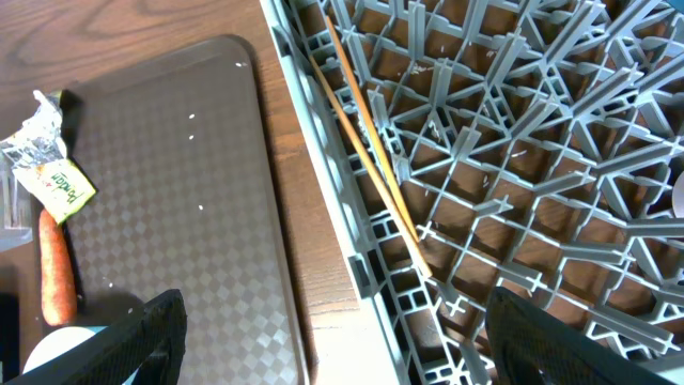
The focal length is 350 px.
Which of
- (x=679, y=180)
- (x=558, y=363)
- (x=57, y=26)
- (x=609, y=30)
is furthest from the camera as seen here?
(x=57, y=26)

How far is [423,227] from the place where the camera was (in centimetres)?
30.6

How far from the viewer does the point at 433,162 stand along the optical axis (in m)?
0.322

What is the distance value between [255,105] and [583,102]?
0.993 ft

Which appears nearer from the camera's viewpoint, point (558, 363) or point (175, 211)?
point (558, 363)

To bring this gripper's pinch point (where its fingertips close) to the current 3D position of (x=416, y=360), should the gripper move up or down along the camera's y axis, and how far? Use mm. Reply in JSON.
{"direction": "down", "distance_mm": 112}

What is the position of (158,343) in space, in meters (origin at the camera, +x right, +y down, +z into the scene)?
(-0.037, 0.032, 0.072)

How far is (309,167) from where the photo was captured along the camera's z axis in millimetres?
357

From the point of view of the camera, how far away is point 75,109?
431 mm

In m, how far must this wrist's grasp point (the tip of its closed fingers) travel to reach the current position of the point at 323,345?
0.264

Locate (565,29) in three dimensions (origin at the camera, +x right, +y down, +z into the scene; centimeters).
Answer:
(17.3, -12.3, 26.2)

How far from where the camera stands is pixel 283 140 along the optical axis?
1.205 ft

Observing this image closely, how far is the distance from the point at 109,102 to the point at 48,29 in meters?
0.157

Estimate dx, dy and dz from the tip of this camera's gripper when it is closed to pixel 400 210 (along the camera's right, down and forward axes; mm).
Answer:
(55, -18, 213)

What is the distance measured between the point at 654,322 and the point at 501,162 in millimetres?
165

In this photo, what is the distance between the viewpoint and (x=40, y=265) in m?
0.389

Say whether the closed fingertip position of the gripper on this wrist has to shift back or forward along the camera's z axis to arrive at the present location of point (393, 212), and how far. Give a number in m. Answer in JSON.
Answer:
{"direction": "forward", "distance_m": 0.210}

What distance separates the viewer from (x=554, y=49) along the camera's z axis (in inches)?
11.30

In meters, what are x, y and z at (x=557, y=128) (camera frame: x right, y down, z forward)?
(0.191, -0.054, 0.300)

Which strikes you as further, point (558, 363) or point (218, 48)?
point (218, 48)

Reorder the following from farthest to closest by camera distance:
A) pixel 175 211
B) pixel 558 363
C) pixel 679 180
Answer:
pixel 175 211, pixel 679 180, pixel 558 363

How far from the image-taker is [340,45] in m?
0.342

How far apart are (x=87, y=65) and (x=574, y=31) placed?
53.0cm

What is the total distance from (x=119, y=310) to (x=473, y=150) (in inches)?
16.03

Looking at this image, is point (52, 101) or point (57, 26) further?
point (57, 26)

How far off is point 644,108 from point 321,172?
273mm

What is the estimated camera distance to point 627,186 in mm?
283
